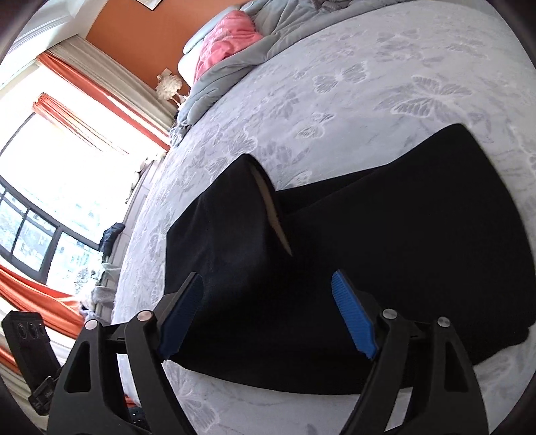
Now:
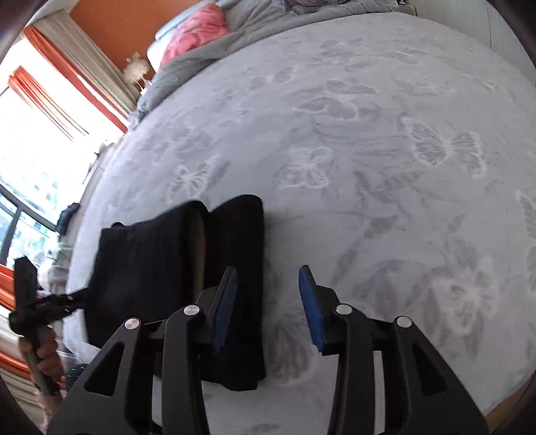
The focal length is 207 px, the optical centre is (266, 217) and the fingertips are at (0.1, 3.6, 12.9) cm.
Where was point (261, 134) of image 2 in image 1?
[363, 144]
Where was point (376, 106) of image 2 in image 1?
[481, 110]
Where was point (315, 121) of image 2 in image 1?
[428, 128]
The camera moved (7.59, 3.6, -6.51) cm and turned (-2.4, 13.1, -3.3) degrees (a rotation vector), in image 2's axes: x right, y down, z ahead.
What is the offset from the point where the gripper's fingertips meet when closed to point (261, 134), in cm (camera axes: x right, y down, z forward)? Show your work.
Match in image 1: (363, 144)
Lens distortion: too large to triangulate
Estimated depth ≈ 29.3 cm
Right of the camera ≈ -0.8 cm
Down from the camera ≈ -12.4 cm
From the fingertips = (right, down, depth) - fingertips = (-0.8, -12.4, 29.3) - (0.1, 3.6, 12.9) = (-0.9, -16.0, 16.4) cm
Between the fingers? no
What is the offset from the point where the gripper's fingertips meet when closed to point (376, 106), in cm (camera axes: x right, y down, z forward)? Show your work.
Match in image 1: (481, 110)
Lens distortion: too large to triangulate
Estimated depth ≈ 22.6 cm
Right of the camera ≈ 15.2 cm
Down from the camera ≈ -15.3 cm
From the fingertips = (right, down, depth) - fingertips = (15.2, -15.3, 22.6) - (0.1, 3.6, 12.9) = (15.1, -18.9, 9.7) cm
Between the fingers? no
